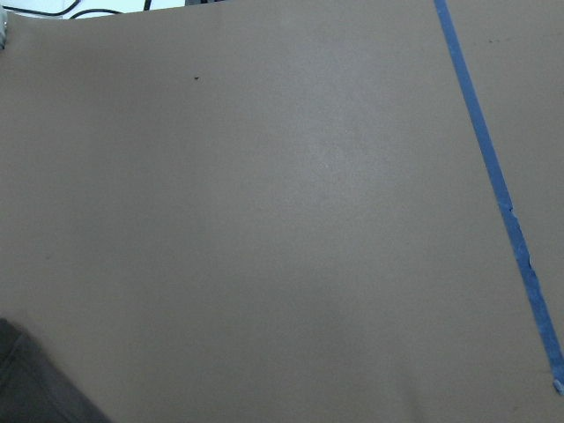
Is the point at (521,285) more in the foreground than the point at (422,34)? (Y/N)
Y
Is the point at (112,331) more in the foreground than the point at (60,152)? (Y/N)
Y
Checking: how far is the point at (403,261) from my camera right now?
11.1 inches
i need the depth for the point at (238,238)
11.4 inches
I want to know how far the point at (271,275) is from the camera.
11.0 inches
